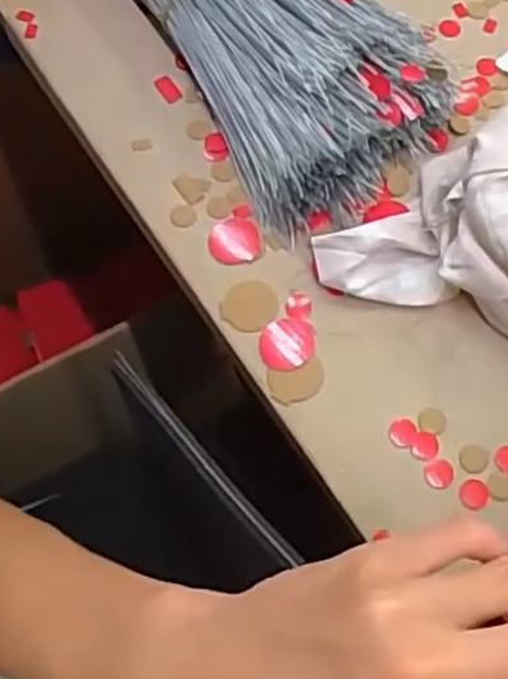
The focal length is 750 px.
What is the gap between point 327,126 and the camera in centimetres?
39.6

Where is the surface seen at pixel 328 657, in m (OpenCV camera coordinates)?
(0.023, 0.092, 0.230)

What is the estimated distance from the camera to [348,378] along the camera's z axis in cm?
38.4

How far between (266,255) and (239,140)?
0.068 m

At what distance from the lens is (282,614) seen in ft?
0.807

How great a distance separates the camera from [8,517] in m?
0.332

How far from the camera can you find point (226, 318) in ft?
1.322

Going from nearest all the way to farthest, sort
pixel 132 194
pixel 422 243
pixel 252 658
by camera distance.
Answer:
pixel 252 658 < pixel 422 243 < pixel 132 194

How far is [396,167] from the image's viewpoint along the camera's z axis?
417 millimetres

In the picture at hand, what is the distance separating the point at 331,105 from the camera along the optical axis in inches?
15.68

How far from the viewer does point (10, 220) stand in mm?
1071

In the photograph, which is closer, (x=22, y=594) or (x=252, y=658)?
(x=252, y=658)

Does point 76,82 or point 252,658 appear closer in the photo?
point 252,658

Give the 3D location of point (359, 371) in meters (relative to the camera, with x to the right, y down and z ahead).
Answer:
(0.055, 0.015, 0.384)

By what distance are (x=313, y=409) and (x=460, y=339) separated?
0.085 m

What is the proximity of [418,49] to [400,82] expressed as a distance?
0.021 m

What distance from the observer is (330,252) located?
38.5cm

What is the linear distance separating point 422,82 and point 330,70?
51mm

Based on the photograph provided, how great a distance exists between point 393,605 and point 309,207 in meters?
0.236

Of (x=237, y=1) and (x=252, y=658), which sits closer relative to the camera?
(x=252, y=658)

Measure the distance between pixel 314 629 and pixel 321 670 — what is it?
0.011 metres

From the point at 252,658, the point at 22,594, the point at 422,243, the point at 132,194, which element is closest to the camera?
the point at 252,658

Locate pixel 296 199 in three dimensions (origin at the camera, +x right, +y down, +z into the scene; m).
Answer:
(0.024, -0.076, 0.400)
